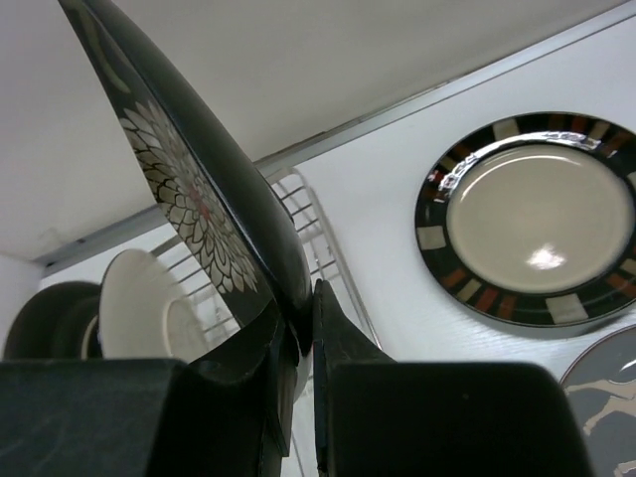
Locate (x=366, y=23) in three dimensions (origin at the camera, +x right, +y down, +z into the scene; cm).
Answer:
(5.2, -24.7, 44.1)

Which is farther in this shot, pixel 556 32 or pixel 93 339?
pixel 556 32

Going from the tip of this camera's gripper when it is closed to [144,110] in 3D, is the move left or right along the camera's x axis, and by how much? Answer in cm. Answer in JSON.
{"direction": "left", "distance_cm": 5.1}

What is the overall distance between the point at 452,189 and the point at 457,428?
42.1cm

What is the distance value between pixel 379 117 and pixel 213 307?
342 mm

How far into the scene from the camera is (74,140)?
52.0 centimetres

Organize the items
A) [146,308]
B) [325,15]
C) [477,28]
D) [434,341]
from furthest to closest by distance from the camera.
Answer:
[477,28]
[325,15]
[434,341]
[146,308]

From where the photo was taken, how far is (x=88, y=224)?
68.2cm

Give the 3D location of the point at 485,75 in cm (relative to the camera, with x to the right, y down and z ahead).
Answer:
(20.6, -20.7, 48.5)

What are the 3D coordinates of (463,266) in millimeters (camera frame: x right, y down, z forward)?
(142, 25, 387)

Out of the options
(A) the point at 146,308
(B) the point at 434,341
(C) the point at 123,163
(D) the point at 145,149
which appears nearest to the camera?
(D) the point at 145,149

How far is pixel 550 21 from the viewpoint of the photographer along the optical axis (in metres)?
0.470

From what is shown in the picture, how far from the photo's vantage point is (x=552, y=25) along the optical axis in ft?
1.550

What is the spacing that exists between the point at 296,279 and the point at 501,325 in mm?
314

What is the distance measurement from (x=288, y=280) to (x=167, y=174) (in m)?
0.081

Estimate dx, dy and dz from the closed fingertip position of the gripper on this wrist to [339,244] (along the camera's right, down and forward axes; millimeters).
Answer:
(29, -15, 327)

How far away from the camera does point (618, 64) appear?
16.31 inches

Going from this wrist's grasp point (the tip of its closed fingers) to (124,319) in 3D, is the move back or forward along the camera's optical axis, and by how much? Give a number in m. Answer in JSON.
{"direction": "forward", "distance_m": 0.157}

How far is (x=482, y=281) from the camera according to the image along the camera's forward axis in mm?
374

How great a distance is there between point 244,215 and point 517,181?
376mm

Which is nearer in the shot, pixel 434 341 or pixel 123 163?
pixel 434 341

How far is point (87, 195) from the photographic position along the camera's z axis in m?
0.618

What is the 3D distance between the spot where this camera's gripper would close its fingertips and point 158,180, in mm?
82

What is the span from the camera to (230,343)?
88mm

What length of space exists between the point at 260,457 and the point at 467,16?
0.520 meters

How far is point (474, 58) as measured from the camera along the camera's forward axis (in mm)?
500

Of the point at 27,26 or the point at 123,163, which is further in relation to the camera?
the point at 123,163
